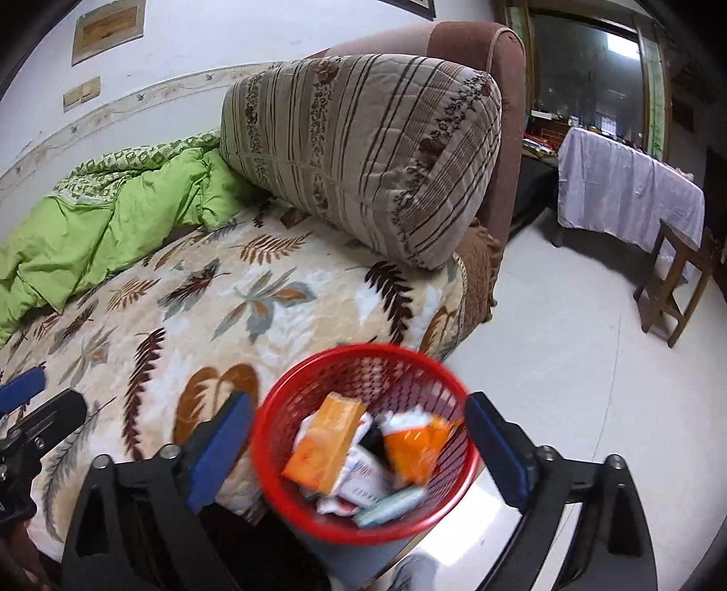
Operator: The spot at (312, 542) and the spot at (171, 197): which of them is farther from the lens?
Options: the spot at (171, 197) | the spot at (312, 542)
Robot: the spot at (171, 197)
Operator: Depth estimate for the spot at (304, 388), please.
Options: 133.3 centimetres | 29.5 centimetres | 62.7 centimetres | 13.9 centimetres
Robot: 29.5 centimetres
Operator: Estimate depth: the spot at (573, 412).
Options: 61.7 centimetres | 110.8 centimetres
Robot: 61.7 centimetres
